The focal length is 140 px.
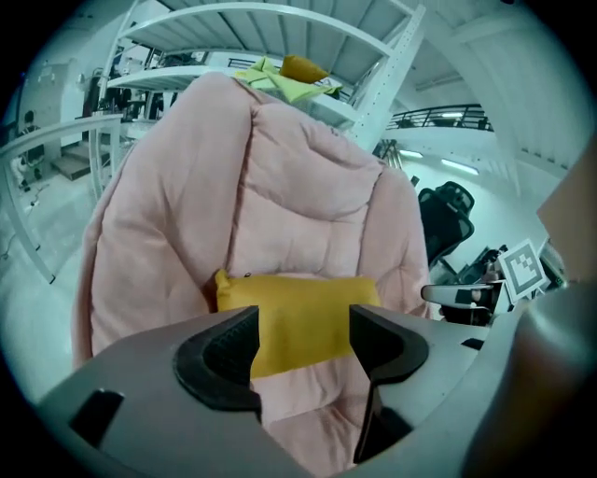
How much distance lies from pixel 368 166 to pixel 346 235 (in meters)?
0.194

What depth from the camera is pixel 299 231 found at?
314mm

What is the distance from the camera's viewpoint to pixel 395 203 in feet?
1.151

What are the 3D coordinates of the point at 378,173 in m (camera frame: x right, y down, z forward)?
(0.224, -0.189, 0.362)

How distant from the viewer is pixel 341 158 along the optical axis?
284 millimetres

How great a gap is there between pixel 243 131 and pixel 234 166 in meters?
0.069

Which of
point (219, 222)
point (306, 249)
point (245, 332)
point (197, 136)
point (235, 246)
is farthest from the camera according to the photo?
point (306, 249)

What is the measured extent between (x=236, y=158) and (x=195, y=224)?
0.123 metres

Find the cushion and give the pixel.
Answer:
[299, 314]

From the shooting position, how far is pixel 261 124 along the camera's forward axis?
21.4cm

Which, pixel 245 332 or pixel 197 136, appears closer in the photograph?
pixel 245 332

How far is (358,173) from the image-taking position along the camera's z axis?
0.316m

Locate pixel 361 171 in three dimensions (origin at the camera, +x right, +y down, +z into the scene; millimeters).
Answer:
(150, -167, 319)

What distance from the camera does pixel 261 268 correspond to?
0.872 feet

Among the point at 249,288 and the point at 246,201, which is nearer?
the point at 249,288

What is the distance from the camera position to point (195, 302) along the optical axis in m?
0.150

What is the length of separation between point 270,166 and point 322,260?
242 millimetres

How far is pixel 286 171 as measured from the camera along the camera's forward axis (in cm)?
25.1
